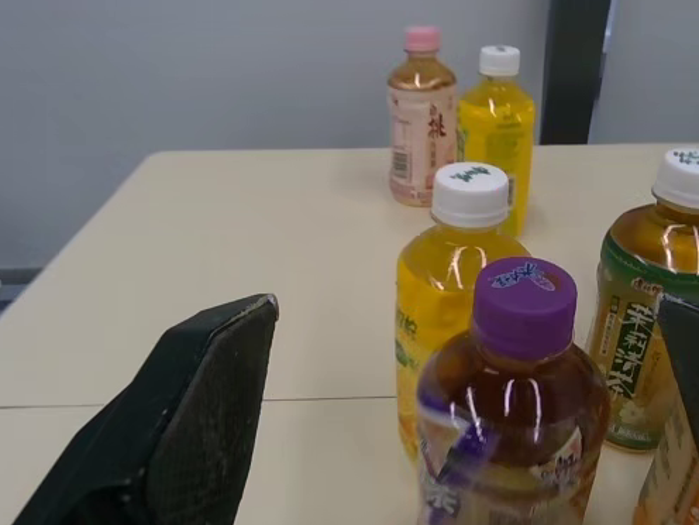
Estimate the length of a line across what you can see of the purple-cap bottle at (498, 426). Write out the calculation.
Physical span ≈ 5.8 cm
Endpoints: (417, 426), (606, 426)
Apparent span = 606 - 417 = 189 px
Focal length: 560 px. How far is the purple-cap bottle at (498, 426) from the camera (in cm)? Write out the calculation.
Depth = focal length * physical span / apparent span = 560 * 5.8 / 189 = 17.2 cm
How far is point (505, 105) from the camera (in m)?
0.400
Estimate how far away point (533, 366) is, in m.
0.159
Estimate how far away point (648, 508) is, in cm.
22.1
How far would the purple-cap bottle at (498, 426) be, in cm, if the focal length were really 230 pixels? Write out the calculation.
Depth = focal length * physical span / apparent span = 230 * 5.8 / 189 = 7.1 cm
